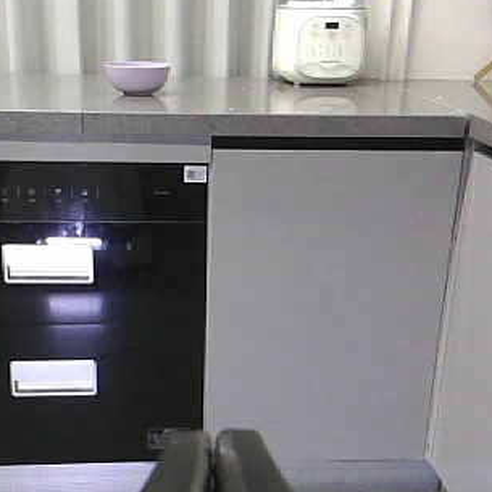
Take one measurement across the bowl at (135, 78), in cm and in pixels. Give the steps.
True size ~ 11.3 cm
Edge pixels: (108, 78), (166, 78)
Size in pixels = 166 - 108 = 58 px
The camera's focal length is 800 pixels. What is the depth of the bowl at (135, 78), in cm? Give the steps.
Distance from the camera = focal length * true size / size in pixels = 800 * 11.3 / 58 = 155.9 cm
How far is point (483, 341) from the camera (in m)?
1.381
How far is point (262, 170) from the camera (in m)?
1.439
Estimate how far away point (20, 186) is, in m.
1.426
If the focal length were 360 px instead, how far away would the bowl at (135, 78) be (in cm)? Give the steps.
Distance from the camera = focal length * true size / size in pixels = 360 * 11.3 / 58 = 70.1 cm
